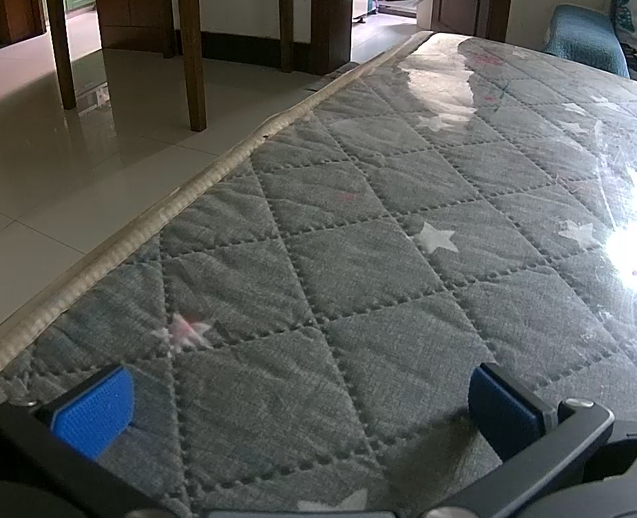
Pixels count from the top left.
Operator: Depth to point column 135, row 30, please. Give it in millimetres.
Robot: Somewhere near 2791 mm.
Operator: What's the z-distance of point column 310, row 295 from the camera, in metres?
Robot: Estimated at 0.193 m.
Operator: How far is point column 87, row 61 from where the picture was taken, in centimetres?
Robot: That's 279.6 cm.
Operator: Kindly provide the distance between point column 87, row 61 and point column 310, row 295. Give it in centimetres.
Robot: approx 322.2 cm
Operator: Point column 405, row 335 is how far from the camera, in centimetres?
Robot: It's roughly 17.9 cm from the lens.
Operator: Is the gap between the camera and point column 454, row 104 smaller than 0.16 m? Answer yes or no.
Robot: no
